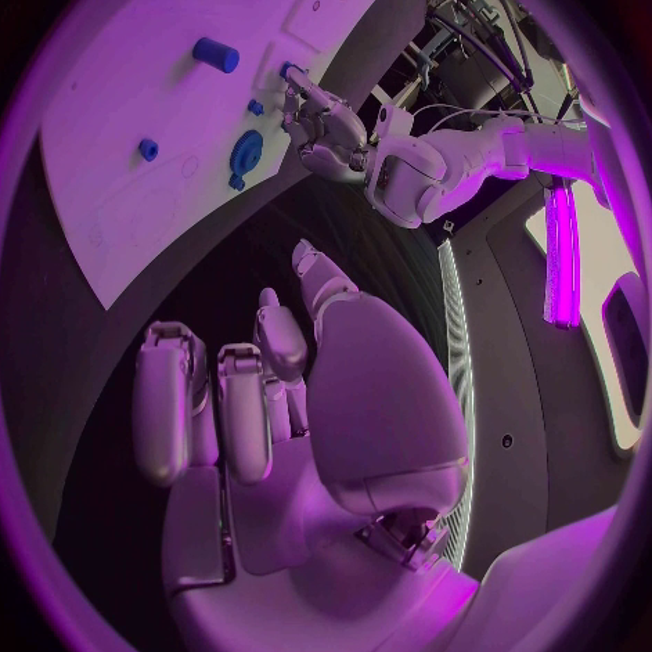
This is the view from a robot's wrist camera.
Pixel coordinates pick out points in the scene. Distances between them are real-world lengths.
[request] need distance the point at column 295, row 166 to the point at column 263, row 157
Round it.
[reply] 0.21 m.
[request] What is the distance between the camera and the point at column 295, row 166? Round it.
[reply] 0.45 m.
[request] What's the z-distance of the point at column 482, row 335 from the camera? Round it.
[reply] 1.29 m.
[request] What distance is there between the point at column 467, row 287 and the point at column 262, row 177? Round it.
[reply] 2.18 m.
